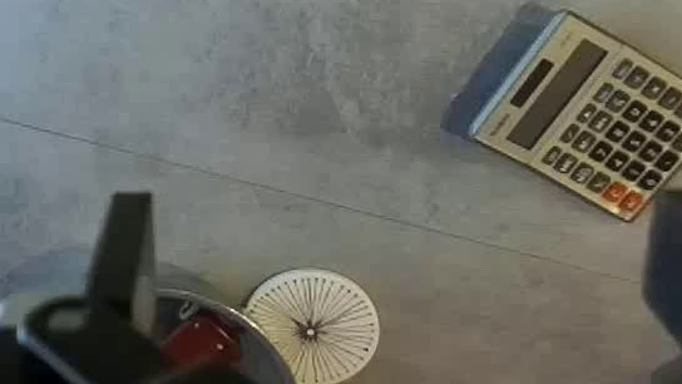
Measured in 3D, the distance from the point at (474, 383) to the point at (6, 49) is 17.0 inches.
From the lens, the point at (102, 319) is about 4.5 inches away.
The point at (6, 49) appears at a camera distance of 24.3 inches.
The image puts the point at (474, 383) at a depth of 29.1 inches.
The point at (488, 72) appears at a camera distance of 24.9 inches.
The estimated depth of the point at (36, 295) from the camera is 26.9 inches.
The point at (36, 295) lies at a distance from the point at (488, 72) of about 14.5 inches.
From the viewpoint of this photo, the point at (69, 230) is 26.8 inches away.
